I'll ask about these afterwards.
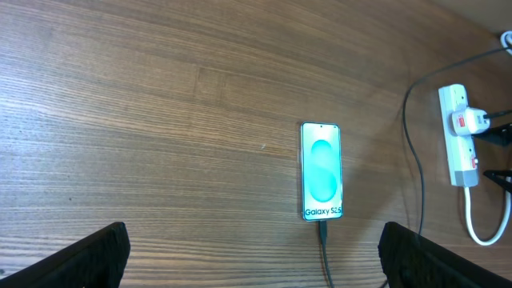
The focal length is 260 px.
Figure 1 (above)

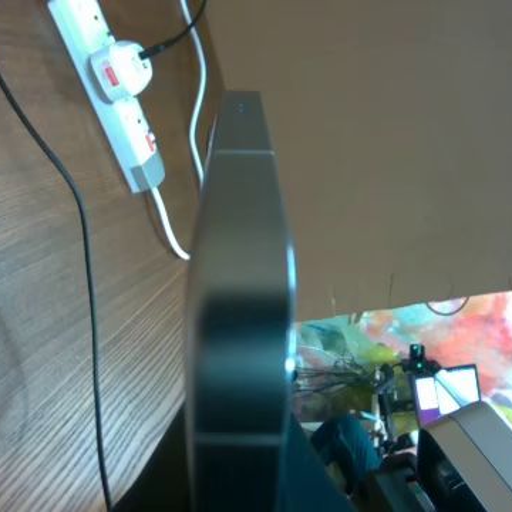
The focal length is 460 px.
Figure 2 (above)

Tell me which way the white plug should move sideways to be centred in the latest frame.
Right.

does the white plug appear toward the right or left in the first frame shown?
Right.

